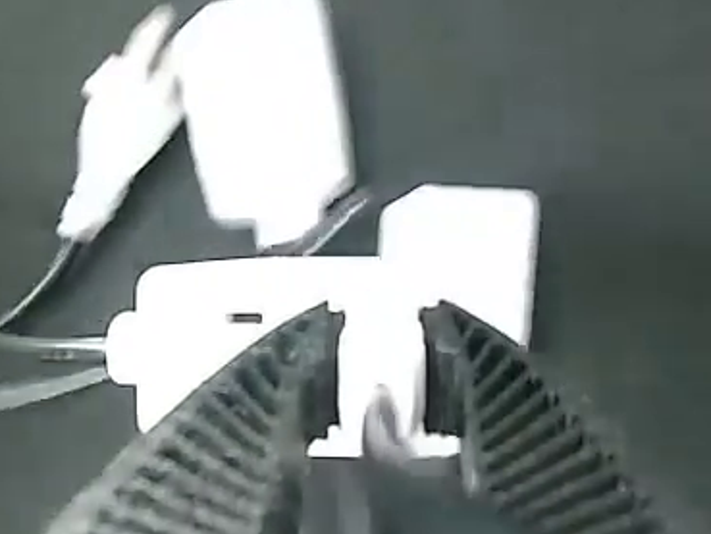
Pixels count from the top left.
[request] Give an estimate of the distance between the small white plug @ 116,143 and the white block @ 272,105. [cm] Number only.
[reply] 4.0
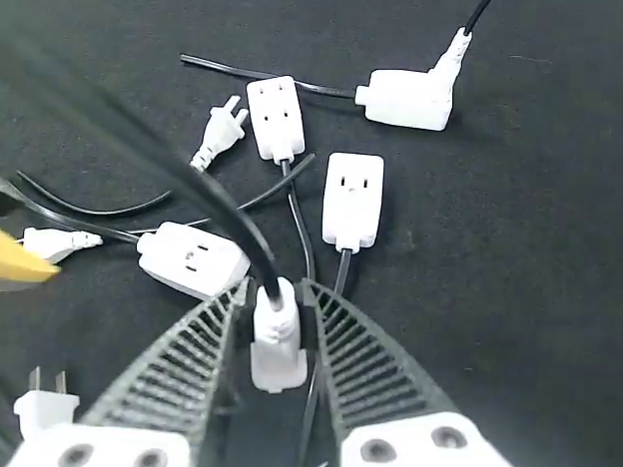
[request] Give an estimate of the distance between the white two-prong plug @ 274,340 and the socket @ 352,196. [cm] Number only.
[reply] 12.8
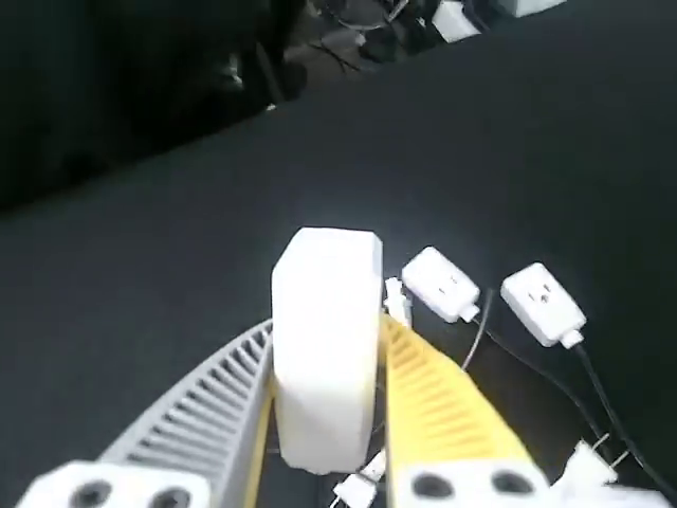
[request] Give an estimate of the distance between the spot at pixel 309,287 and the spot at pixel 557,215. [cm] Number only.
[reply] 31.7
